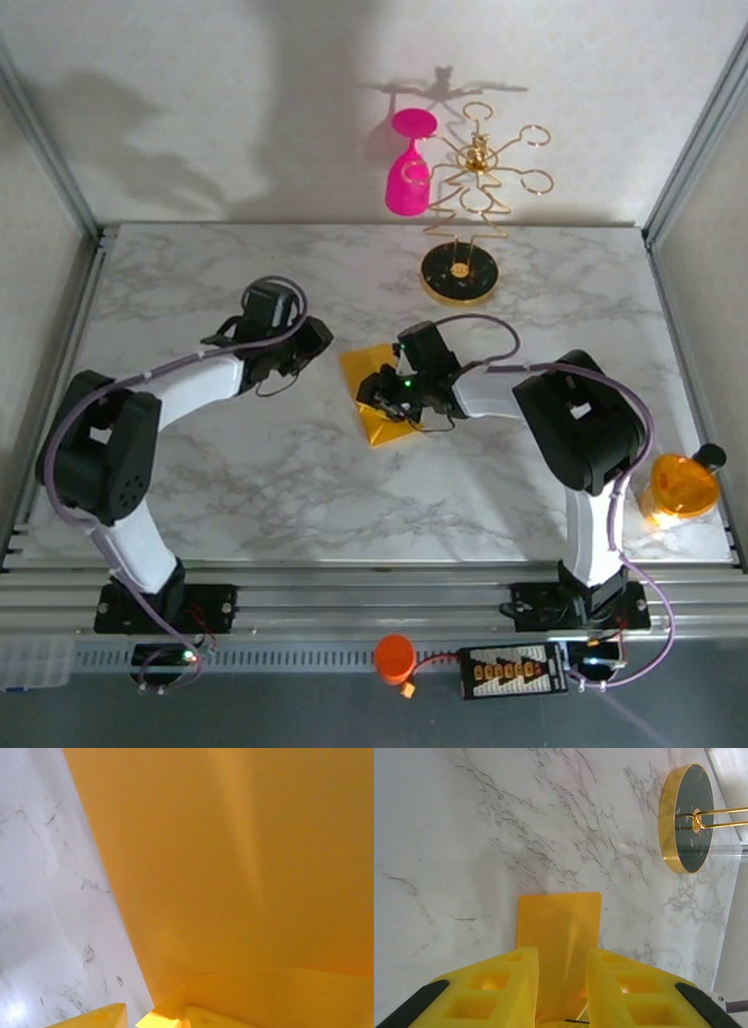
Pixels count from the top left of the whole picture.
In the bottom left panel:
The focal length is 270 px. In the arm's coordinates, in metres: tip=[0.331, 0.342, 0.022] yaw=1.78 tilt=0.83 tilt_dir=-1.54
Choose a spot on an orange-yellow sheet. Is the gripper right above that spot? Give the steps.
Orange-yellow sheet: pixel (243, 851)
Where the gripper would land: (155, 1018)
Gap right in the image: about 0.023 m
Gap up in the image: about 0.056 m
Image right, in the arm's axes = (cos(yaw), sin(yaw)) = (cos(1.78), sin(1.78)) = (-0.208, 0.978)
Image up, in the arm's axes = (-sin(yaw), cos(yaw)) = (-0.978, -0.208)
Move = gap right * image right + gap up * image up = 0.023 * (-0.208, 0.978) + 0.056 * (-0.978, -0.208) = (-0.060, 0.011) m
Target = tip + move = (0.331, 0.342) + (-0.060, 0.011) = (0.271, 0.353) m
Distance to move = sqrt((-0.060)^2 + 0.011^2) = 0.061 m
Lined up (within 0.02 m)? 0.061 >= 0.02, so no
